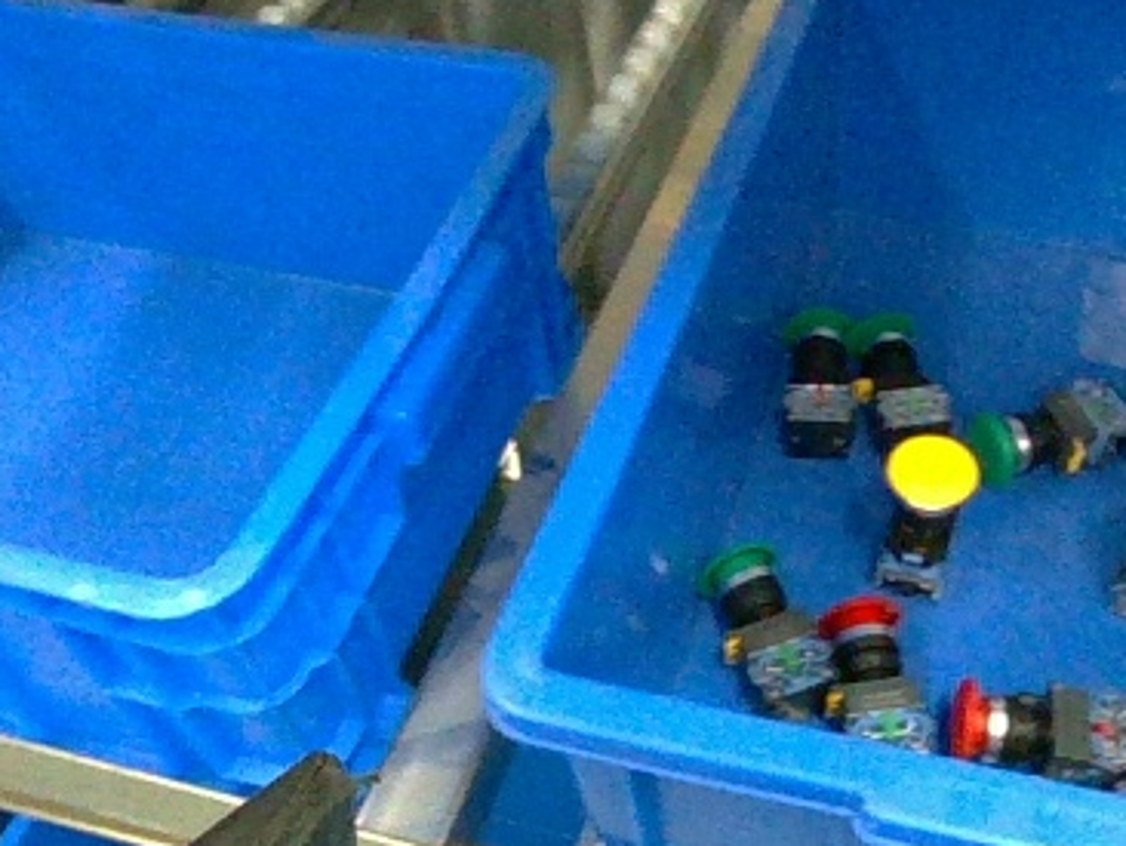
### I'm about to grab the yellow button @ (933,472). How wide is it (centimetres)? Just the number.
4

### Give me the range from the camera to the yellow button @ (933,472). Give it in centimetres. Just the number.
53

